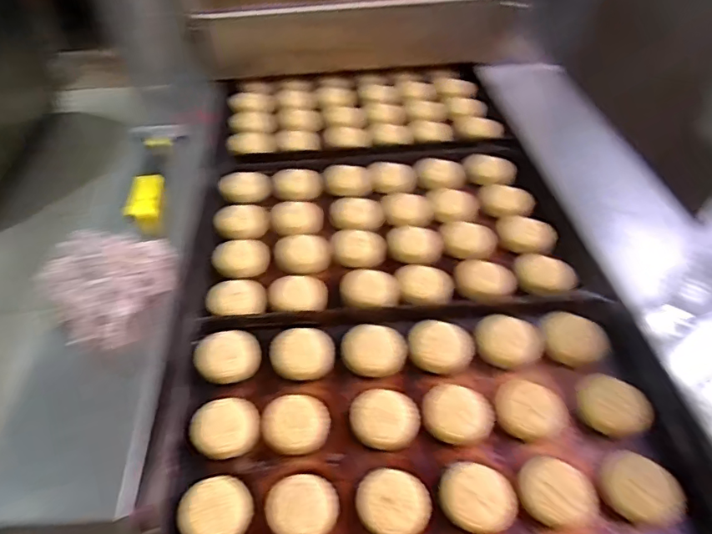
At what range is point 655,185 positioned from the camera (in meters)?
0.915

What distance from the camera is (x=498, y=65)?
3.995 ft

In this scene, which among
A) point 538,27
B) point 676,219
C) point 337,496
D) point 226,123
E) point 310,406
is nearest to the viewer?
point 337,496

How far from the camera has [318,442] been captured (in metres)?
0.601

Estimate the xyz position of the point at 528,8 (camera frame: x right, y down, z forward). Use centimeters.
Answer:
(38.4, -58.0, 115.3)

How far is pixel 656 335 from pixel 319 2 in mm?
910

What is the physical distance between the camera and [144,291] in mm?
699

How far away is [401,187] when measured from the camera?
37.68 inches

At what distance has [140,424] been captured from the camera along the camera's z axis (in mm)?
590

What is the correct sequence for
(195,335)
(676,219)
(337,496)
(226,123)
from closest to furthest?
(337,496), (195,335), (676,219), (226,123)

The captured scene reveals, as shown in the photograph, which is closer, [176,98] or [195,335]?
[195,335]

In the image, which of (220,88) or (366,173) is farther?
(220,88)

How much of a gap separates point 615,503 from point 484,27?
988mm

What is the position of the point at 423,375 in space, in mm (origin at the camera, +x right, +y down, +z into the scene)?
(88, 144, 671)

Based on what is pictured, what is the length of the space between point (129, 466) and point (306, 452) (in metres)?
0.205

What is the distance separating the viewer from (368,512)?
0.545 meters

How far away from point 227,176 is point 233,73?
1.116ft

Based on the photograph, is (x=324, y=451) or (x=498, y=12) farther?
(x=498, y=12)

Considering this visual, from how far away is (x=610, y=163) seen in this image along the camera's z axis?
1023 mm

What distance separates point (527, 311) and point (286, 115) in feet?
2.218

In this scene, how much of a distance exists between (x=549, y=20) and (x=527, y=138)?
386mm

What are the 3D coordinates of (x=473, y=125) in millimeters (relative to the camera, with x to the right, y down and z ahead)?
(244, -296, 1066)

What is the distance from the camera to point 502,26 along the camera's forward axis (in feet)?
3.811
